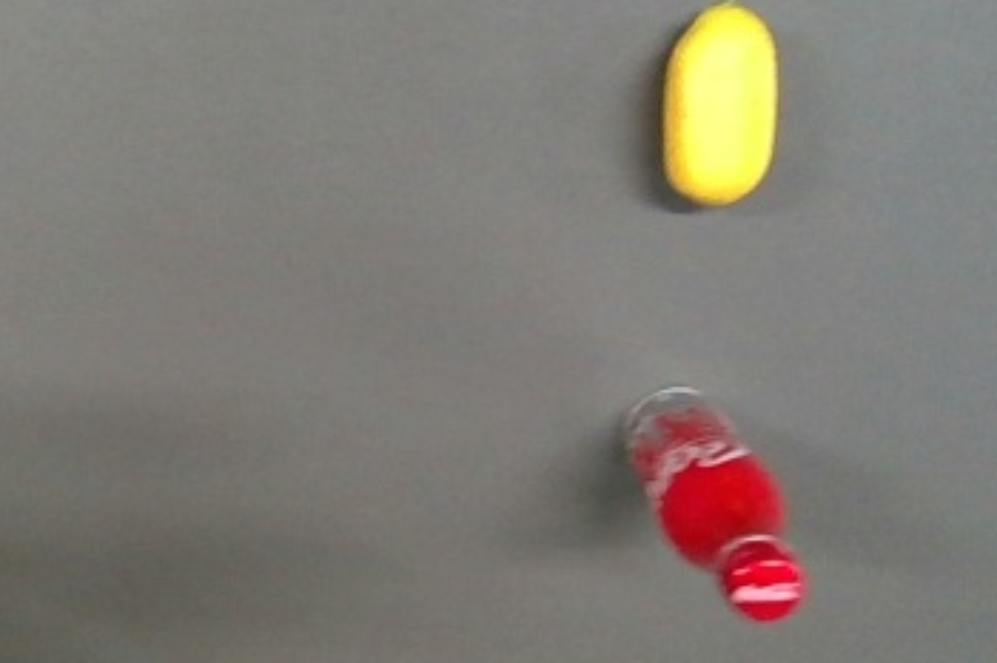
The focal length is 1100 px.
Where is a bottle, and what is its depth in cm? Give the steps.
Location: (716, 496)
Edge pixels: (672, 544), (763, 467)
Span in pixels = sqrt((763 - 672)**2 + (544 - 467)**2) = 119 px
Physical span ~ 5.0 cm
Distance = focal length * physical span / span in pixels = 1100 * 5.0 / 119 = 46.2 cm
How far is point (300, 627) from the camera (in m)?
0.624
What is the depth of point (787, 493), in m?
0.581
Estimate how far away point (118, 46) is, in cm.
53.4
